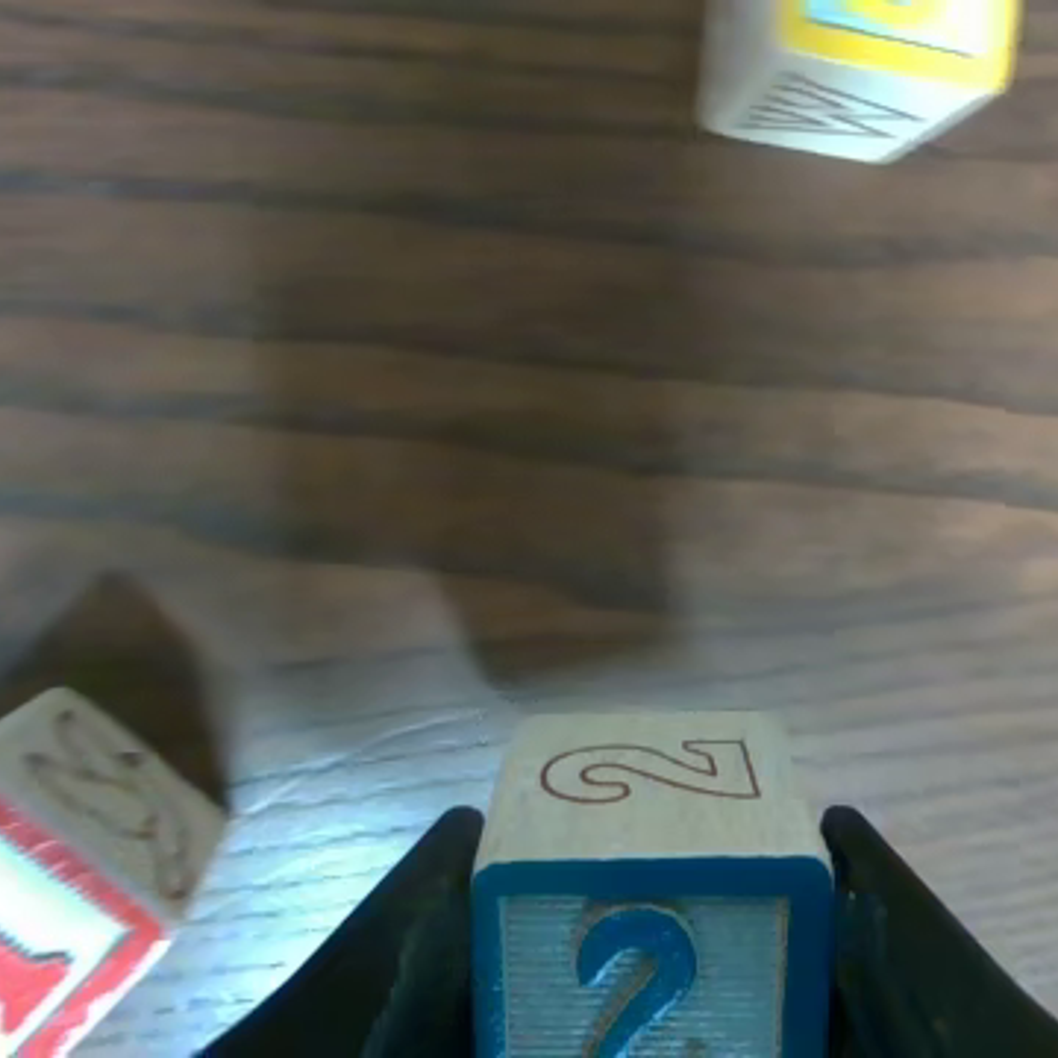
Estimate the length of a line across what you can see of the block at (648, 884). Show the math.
Physical size ≈ 2.9 cm
Edges: (474, 884), (833, 884)
Size in pixels = 833 - 474 = 359 px
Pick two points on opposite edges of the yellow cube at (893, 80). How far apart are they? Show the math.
Physical size ≈ 4.2 cm
Edges: (703, 80), (1009, 80)
Size in pixels = 1009 - 703 = 306 px
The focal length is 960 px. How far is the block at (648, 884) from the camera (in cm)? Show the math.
Distance = focal length · physical size / size in pixels = 960 · 2.9 / 359 = 7.8 cm
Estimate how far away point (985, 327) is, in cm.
14.9
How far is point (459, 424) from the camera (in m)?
0.133
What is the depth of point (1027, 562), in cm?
15.4
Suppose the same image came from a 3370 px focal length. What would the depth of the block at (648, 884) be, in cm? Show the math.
Distance = focal length · physical size / size in pixels = 3370 · 2.9 / 359 = 27.2 cm
